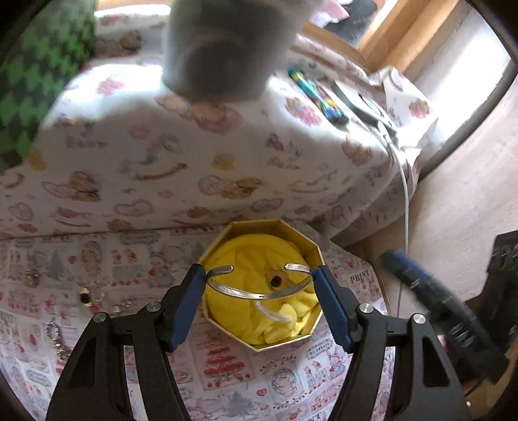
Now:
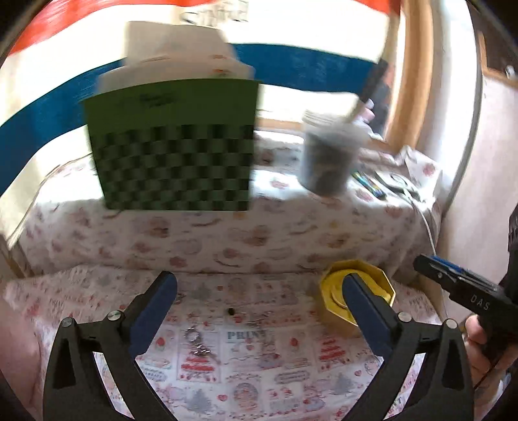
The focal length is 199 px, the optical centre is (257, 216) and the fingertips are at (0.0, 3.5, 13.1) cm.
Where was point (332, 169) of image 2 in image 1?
[223, 38]
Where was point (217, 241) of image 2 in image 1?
[32, 200]
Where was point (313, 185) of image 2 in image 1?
[181, 76]
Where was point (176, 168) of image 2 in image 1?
out of view
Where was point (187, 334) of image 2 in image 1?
[49, 330]
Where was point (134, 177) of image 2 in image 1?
out of view
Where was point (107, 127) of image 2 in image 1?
out of view
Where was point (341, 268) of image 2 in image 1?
[245, 231]
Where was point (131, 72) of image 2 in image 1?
out of view
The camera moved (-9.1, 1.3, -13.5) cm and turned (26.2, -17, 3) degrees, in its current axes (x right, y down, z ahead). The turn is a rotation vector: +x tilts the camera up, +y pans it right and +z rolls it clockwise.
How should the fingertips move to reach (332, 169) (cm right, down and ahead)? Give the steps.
Match in image 1: (223, 38)
Lens distortion: too large to triangulate
Depth ≈ 23.7 cm
Right of the camera ≈ 9.6 cm
Down from the camera ≈ -6.0 cm
From the fingertips = (right, down, depth) − fingertips = (9.6, -6.0, 23.7) − (0.0, 3.5, 13.1) = (9.6, -9.5, 10.6) cm
Between the fingers? no
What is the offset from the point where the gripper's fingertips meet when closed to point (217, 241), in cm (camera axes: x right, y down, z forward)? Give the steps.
Match in image 1: (32, 200)
Lens distortion: too large to triangulate
Depth ≈ 26.4 cm
Right of the camera = (x − centre x) × depth / focal length = (217 − 257) × 26.4 / 199 = -5.3 cm
Down from the camera = (y − centre y) × depth / focal length = (241 − 216) × 26.4 / 199 = 3.3 cm
From the fingertips = (right, down, depth) − fingertips = (-5.3, 3.3, 26.4) − (0.0, 3.5, 13.1) = (-5.3, -0.2, 13.3) cm
Between the fingers? no
